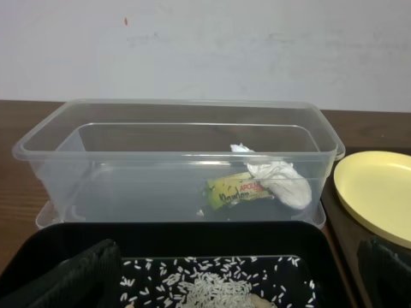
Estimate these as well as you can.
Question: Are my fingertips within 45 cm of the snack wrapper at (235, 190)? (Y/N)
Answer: Y

